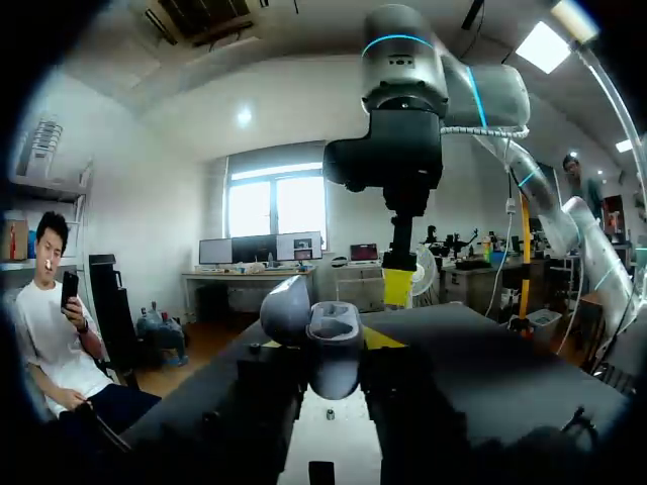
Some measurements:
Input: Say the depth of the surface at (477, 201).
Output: 2.59 metres
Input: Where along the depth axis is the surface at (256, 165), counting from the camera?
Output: 2.95 metres
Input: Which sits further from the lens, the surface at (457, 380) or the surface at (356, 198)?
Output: The surface at (356, 198)
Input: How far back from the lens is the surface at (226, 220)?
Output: 3.02 metres
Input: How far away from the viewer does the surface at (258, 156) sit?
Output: 2.94 metres
